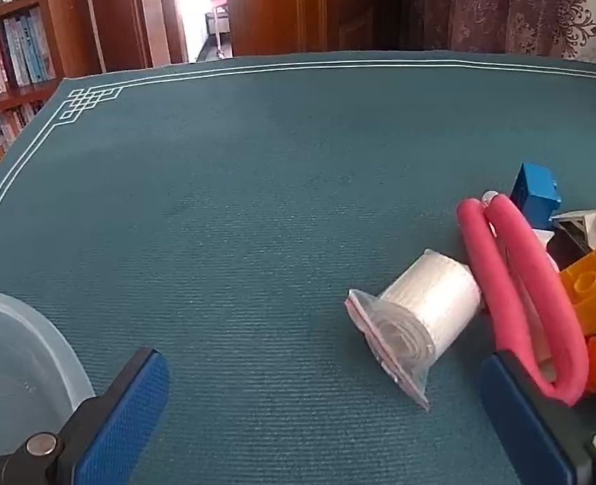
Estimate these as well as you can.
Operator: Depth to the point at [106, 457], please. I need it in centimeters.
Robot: 7.4 cm
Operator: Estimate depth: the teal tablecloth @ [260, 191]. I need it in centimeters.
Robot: 28.0 cm
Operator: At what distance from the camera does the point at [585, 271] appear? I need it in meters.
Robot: 0.160 m
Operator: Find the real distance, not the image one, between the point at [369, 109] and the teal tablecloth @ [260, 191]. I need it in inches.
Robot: 5.5 in
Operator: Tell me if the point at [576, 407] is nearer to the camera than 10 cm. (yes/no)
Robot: no
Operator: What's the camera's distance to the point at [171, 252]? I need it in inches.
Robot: 9.6 in
